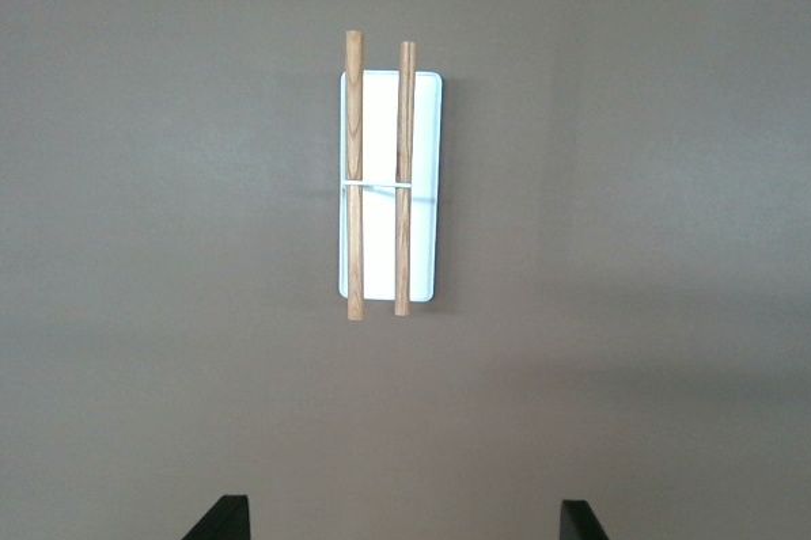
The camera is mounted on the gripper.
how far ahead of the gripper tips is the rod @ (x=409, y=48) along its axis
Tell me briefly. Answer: 0.312 meters along the approach axis.
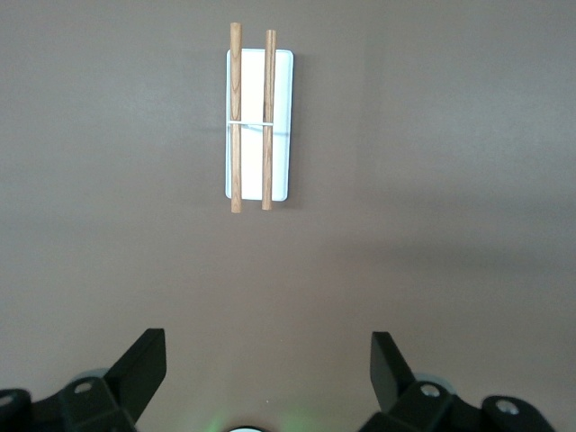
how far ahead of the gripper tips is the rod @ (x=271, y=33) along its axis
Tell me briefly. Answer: 0.316 meters along the approach axis.
